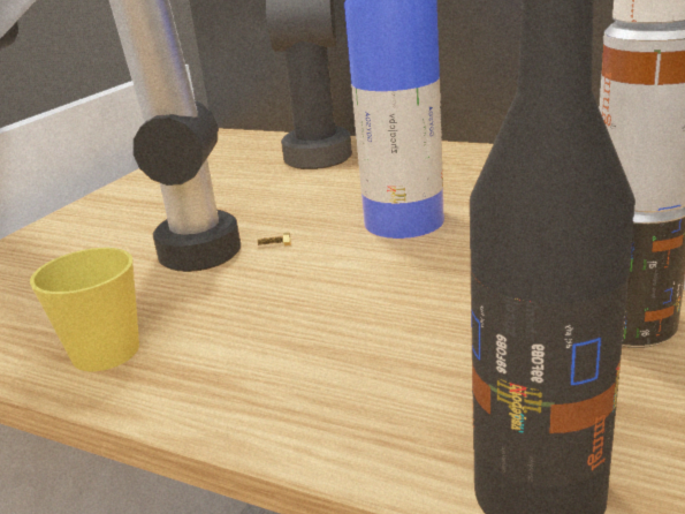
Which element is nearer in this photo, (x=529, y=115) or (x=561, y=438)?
(x=529, y=115)

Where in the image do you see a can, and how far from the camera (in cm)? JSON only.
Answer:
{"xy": [656, 108], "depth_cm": 45.2}

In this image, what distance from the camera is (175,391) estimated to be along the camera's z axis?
0.547 metres

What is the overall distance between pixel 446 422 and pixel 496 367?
0.465ft

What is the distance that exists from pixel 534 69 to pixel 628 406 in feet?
0.907

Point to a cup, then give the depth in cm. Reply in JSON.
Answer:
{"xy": [92, 311], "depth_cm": 55.0}

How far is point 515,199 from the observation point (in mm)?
314

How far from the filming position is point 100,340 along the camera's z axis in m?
0.566

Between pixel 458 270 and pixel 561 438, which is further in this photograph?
pixel 458 270

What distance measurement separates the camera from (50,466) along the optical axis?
1036mm

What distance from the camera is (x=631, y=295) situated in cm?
51.6

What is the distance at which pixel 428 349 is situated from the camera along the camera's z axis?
1.849 ft

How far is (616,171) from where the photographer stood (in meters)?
0.314

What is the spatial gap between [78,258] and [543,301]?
0.419 metres

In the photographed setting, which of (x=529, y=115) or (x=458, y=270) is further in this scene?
(x=458, y=270)

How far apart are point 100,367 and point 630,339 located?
41.2 cm

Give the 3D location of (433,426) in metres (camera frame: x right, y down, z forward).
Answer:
(0.061, 0.114, 0.482)

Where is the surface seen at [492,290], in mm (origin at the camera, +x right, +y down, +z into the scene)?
(71, 16, 339)

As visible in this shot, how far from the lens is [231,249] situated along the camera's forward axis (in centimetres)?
73.8
